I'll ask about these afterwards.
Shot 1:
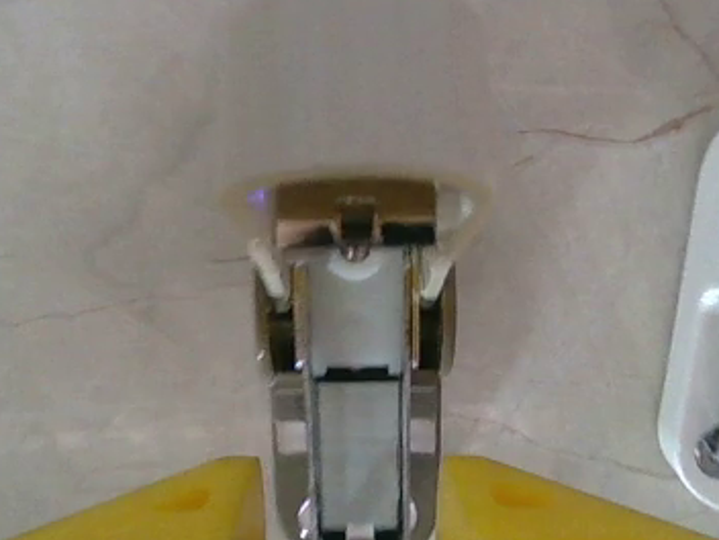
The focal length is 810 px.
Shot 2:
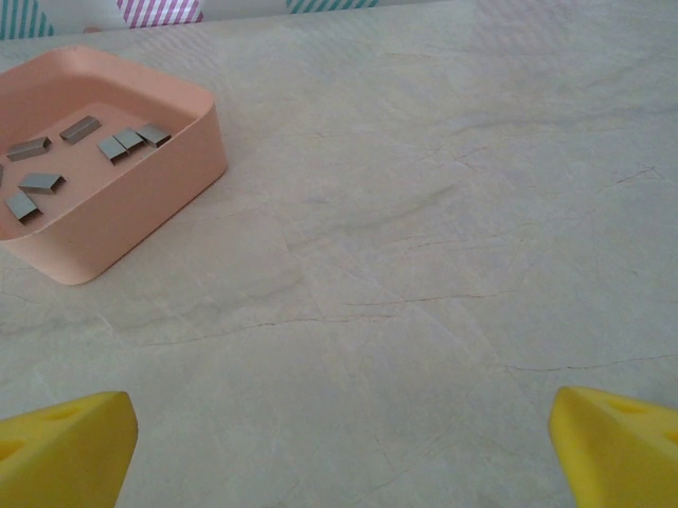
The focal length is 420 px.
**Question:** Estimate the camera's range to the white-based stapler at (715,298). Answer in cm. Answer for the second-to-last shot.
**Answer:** 12.4 centimeters

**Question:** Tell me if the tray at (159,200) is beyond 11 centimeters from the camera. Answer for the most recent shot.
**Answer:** yes

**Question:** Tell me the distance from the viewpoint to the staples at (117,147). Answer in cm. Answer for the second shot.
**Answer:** 27.8 centimeters

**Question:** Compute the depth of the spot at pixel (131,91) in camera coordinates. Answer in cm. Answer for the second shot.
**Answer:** 29.0 centimeters

